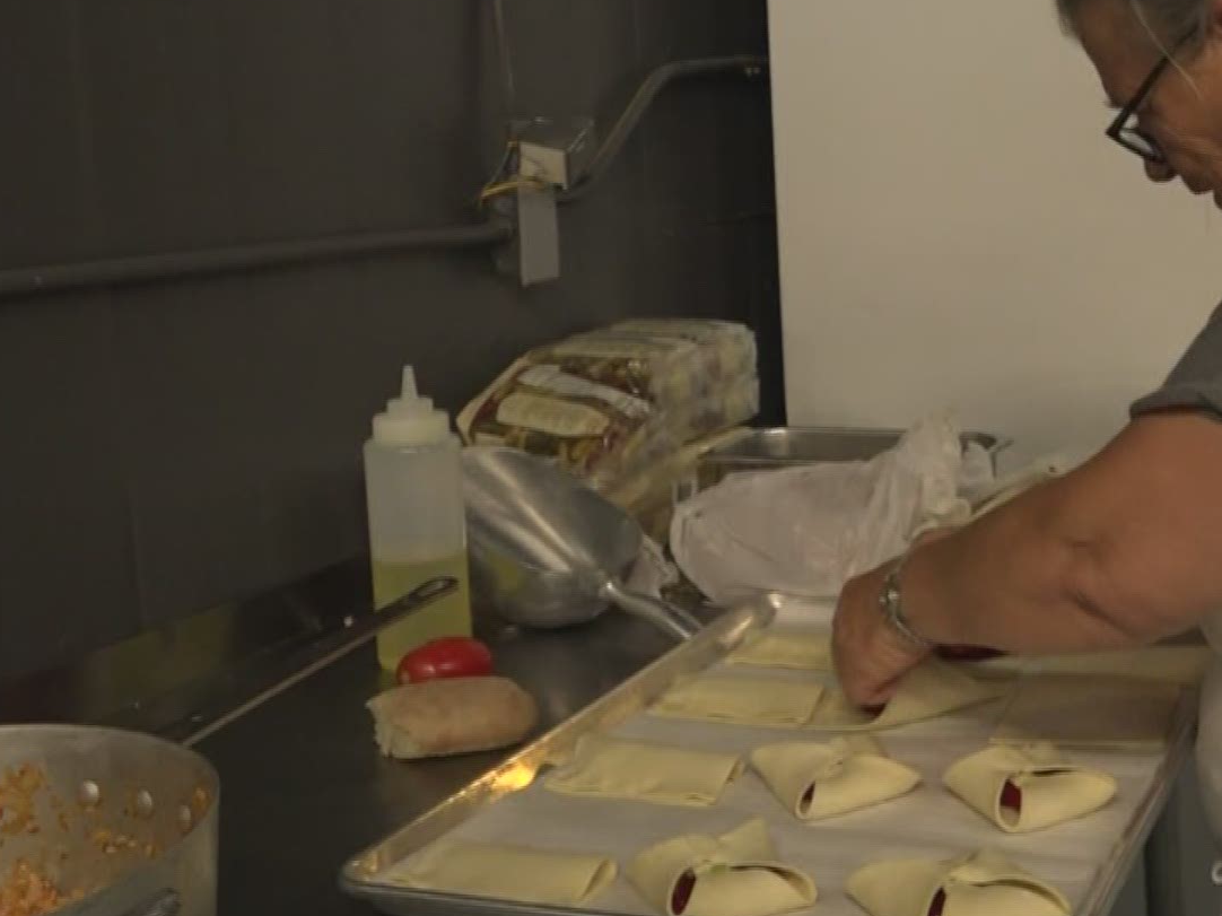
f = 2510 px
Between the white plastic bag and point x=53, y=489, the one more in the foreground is point x=53, y=489.
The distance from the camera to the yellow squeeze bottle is 6.2 ft.
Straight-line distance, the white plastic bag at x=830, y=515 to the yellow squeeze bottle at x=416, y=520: 1.2 ft.
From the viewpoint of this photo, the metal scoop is 6.6 ft away.
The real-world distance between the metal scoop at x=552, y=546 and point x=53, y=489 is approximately 1.4 ft.
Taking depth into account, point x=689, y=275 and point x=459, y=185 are 1.6 ft apart.
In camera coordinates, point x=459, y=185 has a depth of 7.1 ft.
